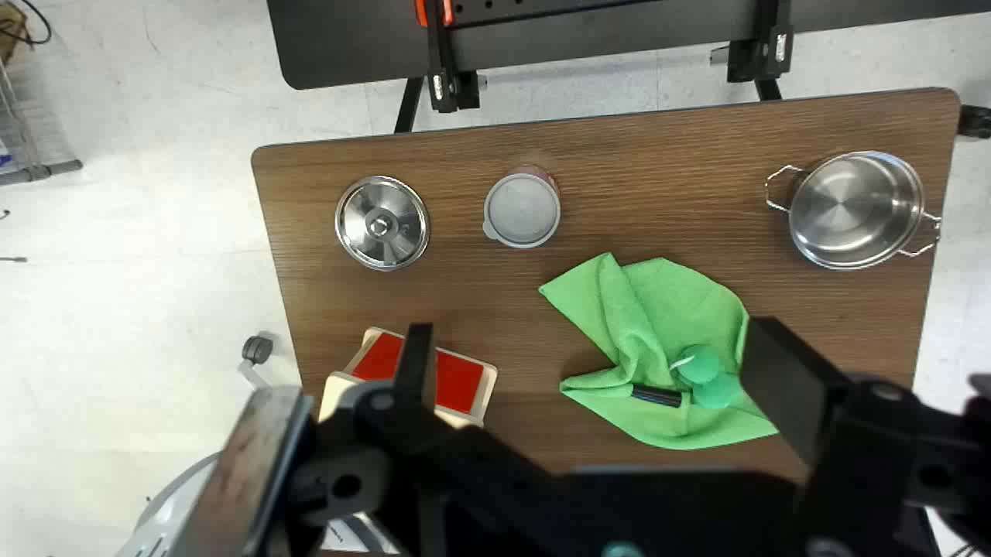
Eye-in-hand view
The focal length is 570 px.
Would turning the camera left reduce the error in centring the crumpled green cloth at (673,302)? No.
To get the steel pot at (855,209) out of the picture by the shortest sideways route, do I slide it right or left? Right.
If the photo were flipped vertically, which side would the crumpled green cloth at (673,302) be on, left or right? Right.
